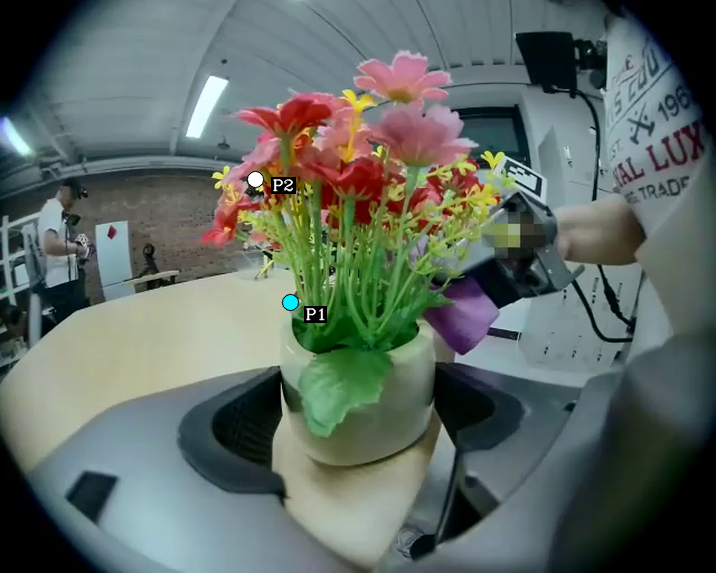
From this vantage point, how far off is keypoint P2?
3.240 m
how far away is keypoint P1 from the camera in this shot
0.384 m
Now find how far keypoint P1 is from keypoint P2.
4.450 m
